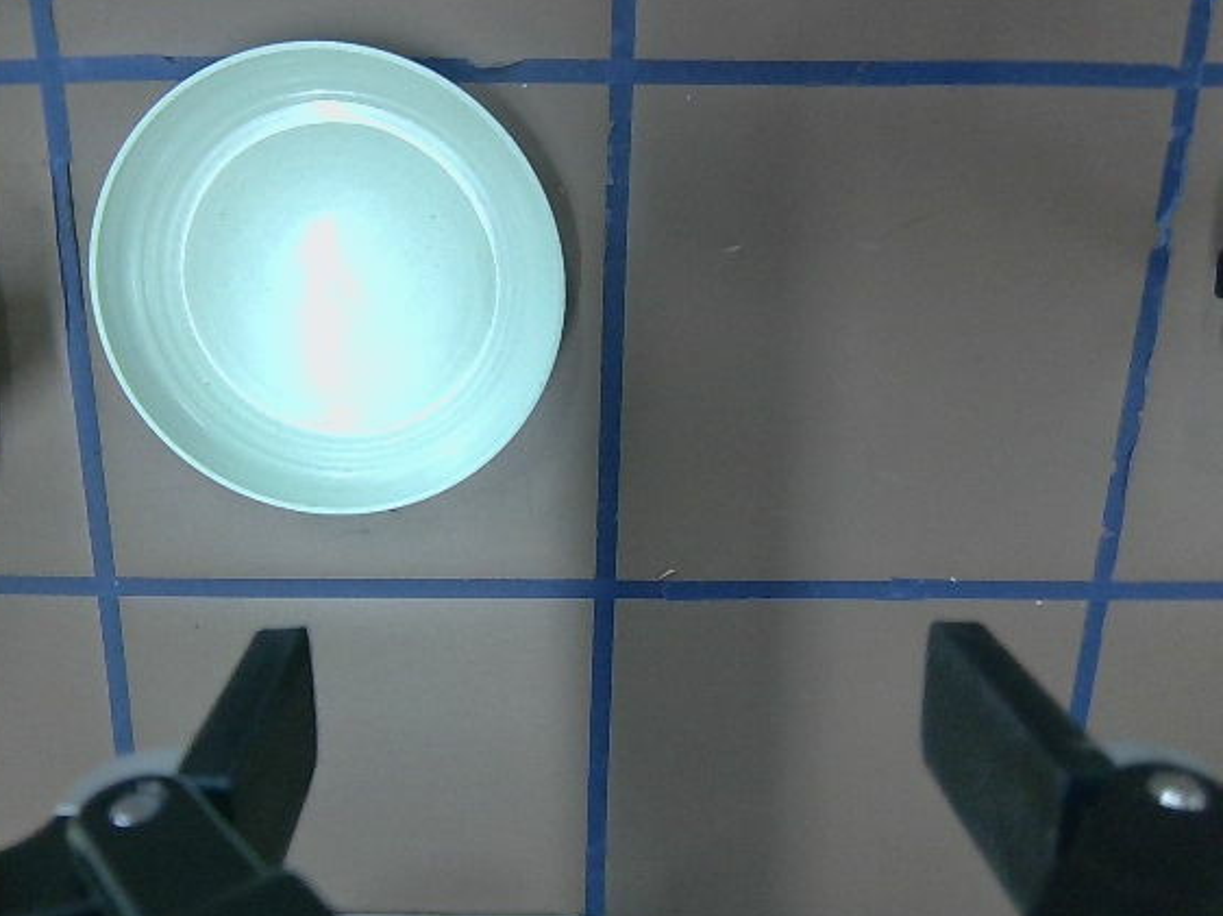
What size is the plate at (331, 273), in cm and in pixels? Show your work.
Actual span ≈ 19.6 cm
Edge pixels: (90, 277), (562, 277)
Span in pixels = 562 - 90 = 472 px
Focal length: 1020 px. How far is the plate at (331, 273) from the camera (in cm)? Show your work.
Depth = focal length · actual span / span in pixels = 1020 · 19.6 / 472 = 42.4 cm
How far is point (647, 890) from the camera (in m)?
0.540
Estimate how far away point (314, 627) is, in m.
0.496
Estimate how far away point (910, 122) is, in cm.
43.0
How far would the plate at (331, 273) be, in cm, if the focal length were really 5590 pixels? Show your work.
Depth = focal length · actual span / span in pixels = 5590 · 19.6 / 472 = 232.1 cm
